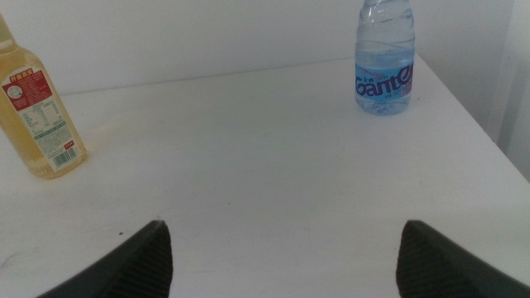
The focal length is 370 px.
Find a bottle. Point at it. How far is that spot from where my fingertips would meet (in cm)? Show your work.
Where the fingertips would meet: pixel (282, 251), depth ≈ 11.9 cm
Bottle: pixel (385, 29), depth ≈ 40.2 cm
Ahead = object depth − fingertip depth = 40.2 − 11.9 = 28.3 cm
Right of the fingertips ≈ 12.7 cm
Down from the fingertips ≈ -16.2 cm
Total distance = √(ahead² + right² + down²) = √(28.3² + 12.7² + (-16.2)²) = 35.0 cm
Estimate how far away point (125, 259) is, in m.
0.090
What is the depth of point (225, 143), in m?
0.446
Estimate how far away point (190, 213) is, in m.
0.354
